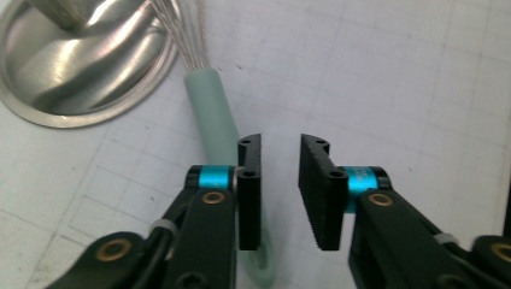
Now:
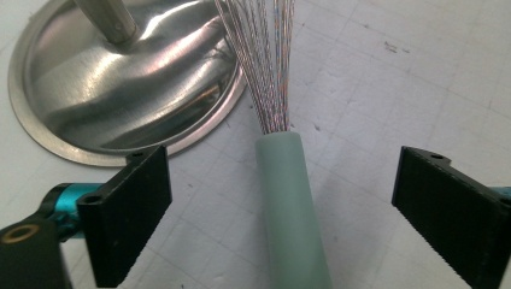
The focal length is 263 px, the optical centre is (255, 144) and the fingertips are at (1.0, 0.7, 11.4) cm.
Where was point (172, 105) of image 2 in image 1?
[126, 73]
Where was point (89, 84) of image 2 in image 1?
[60, 70]
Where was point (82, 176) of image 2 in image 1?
[65, 137]
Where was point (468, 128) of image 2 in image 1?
[358, 47]
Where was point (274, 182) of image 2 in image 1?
[199, 106]
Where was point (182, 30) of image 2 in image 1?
[122, 14]
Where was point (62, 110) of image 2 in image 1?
[42, 92]
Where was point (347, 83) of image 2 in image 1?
[260, 29]
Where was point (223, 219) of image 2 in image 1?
[175, 147]
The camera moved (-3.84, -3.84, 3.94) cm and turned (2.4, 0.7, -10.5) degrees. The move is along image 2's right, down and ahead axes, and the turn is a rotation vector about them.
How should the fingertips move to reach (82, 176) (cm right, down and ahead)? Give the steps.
Match in image 1: (65, 137)
Lens distortion: small
Corrected for the turn = (65, 137) rotated by (-2.4, -0.7, 10.5) degrees = (64, 113)
Parallax in y = 113 - 176 = -63 px
Pixels from centre = 113 - 144 = -31 px
Depth = (focal length · move down - pixels from centre · move ahead) / parallax = (263 · (-3.84) - (-31) · 3.94) / (-63) = (-1009.92 - (-122.14)) / (-63) = -887.78 / (-63) = 14.1 cm
Right of the camera = (x - centre x) · depth / focal length = (82 - 255) · 14.1 / 263 = -9.3 cm
Down from the camera = (y - centre y) · depth / focal length = (176 - 144) · 14.1 / 263 = 1.7 cm
Offset = (right, down, depth) - fingertips = (-9.3, 1.7, 14.1) - (1.0, 0.7, 11.4) = (-10.3, 1.0, 2.7) cm
Between the fingers? no
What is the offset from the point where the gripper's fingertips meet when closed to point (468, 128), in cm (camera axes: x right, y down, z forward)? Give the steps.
Match in image 1: (358, 47)
Lens distortion: small
Corrected for the turn = (358, 47) rotated by (-2.4, -0.7, 10.5) degrees = (368, 79)
Parallax in x = 368 - 468 = -100 px
Pixels from centre = 368 - 255 = 113 px
Depth = (focal length · move right - pixels from centre · move ahead) / parallax = (263 · (-3.84) - 113 · 3.94) / (-100) = (-1009.92 - 445.22) / (-100) = -1455.14 / (-100) = 14.6 cm
Right of the camera ≈ 12.0 cm
Down from the camera ≈ -0.9 cm
Offset = (right, down, depth) - fingertips = (12.0, -0.9, 14.6) - (1.0, 0.7, 11.4) = (11.0, -1.6, 3.2) cm
Between the fingers? no
